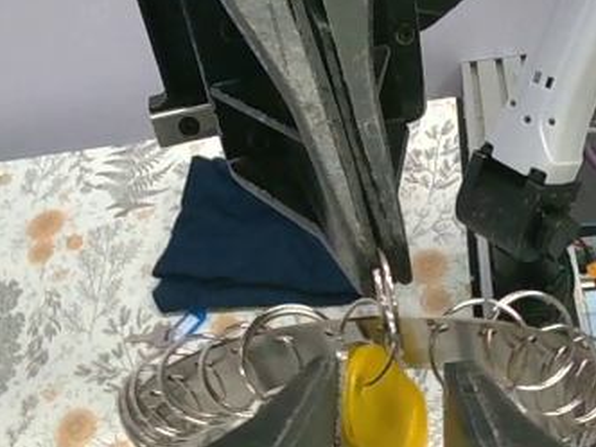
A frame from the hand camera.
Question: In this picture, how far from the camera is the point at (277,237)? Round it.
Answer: ~70 cm.

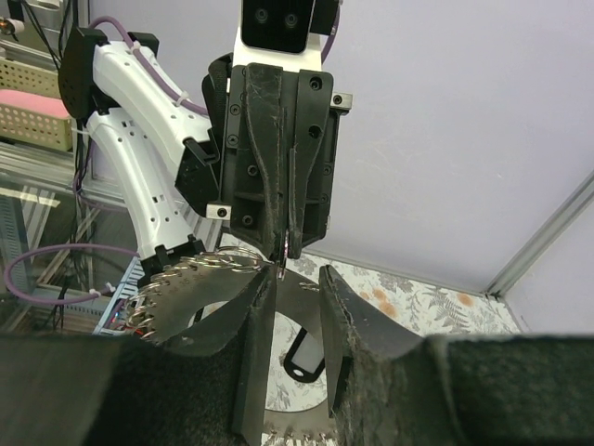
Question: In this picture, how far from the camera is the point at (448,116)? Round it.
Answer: ~68 cm.

